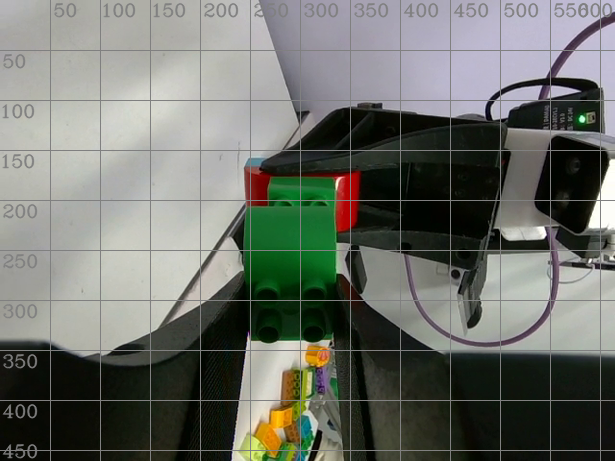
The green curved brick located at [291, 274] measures 3.1 cm across.
